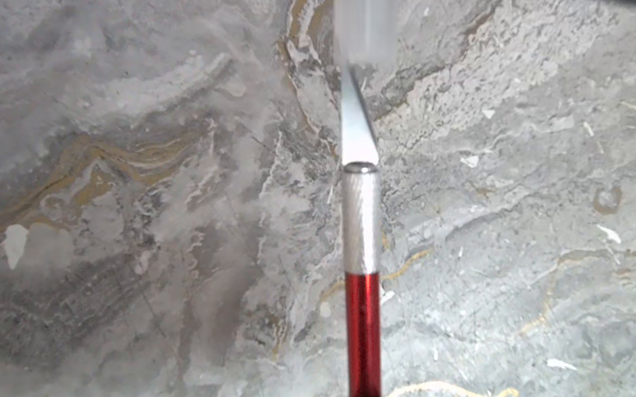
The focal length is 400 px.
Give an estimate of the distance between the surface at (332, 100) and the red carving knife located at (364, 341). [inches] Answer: ~3.5 in
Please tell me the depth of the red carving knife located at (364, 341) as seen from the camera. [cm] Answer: 8.0 cm or so.
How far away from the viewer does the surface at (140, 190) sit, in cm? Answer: I'd say 14.3 cm.
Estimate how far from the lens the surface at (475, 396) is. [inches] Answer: Somewhere near 5.9 in.
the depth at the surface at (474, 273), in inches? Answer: Maybe 5.9 in.
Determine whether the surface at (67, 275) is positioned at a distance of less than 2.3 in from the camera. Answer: no
